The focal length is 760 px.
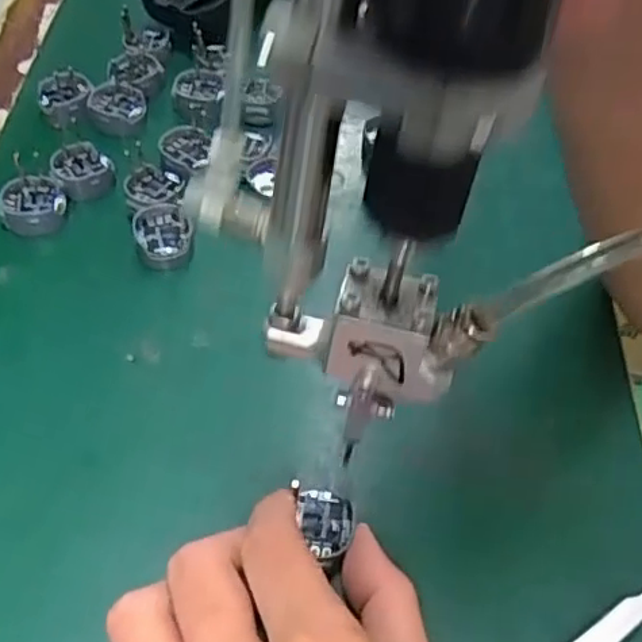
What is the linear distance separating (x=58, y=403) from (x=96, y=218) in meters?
0.104

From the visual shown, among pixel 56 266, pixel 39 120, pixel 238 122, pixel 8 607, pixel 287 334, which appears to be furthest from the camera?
pixel 39 120

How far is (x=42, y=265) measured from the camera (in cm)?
34.0

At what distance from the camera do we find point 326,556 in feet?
0.818

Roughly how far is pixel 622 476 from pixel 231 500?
0.140 meters

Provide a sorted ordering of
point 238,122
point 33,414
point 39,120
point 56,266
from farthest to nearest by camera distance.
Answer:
point 39,120
point 56,266
point 33,414
point 238,122

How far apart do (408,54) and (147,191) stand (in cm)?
23.7

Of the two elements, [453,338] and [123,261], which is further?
[123,261]

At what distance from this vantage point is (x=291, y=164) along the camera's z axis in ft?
0.555

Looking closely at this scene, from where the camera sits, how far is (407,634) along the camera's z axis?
0.219m

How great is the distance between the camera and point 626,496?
0.264m

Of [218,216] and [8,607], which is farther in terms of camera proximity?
[8,607]

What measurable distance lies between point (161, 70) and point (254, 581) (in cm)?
30.7

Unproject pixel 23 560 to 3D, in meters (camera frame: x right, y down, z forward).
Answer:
(-0.103, 0.083, 0.262)

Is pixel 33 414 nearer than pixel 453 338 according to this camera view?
No

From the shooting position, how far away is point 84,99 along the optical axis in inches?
15.59

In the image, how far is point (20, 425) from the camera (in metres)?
0.287

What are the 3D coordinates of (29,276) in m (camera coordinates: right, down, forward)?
(-0.127, -0.019, 0.333)

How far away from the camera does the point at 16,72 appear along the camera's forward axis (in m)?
0.427

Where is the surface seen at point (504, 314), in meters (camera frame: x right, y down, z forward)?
(0.045, -0.002, 0.186)

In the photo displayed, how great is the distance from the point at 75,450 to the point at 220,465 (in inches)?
2.15

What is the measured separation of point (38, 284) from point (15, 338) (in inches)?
1.16

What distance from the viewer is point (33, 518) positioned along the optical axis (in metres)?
0.269
